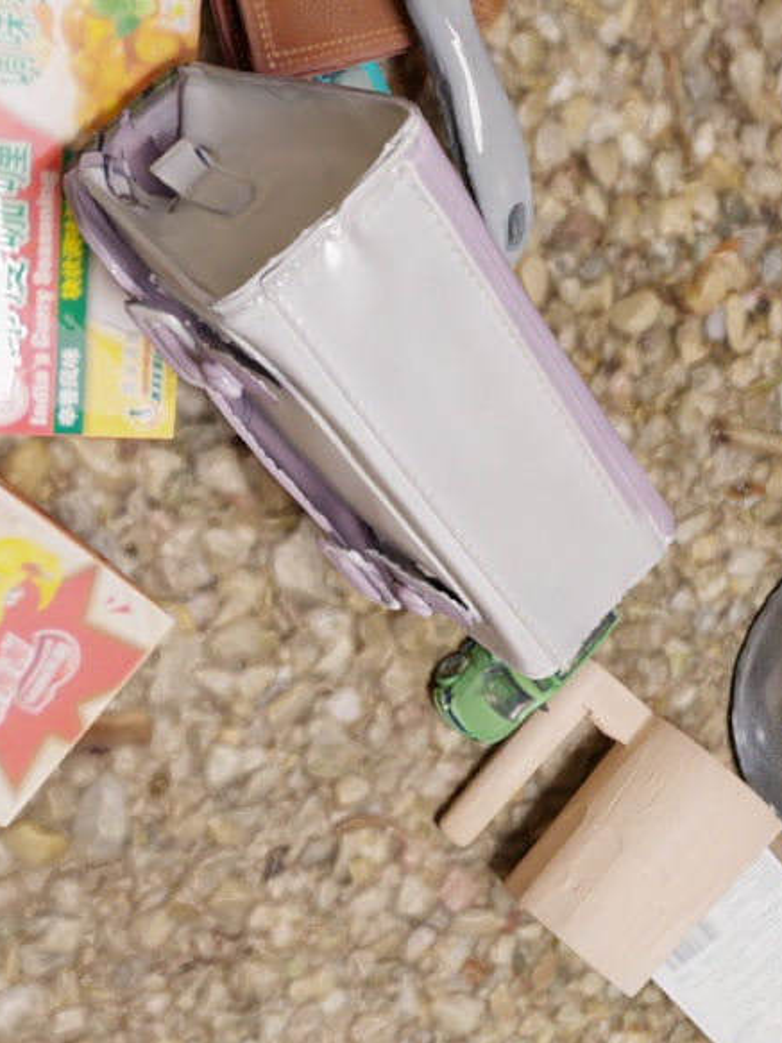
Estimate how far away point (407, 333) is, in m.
0.51
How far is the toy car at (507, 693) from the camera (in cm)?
71.1
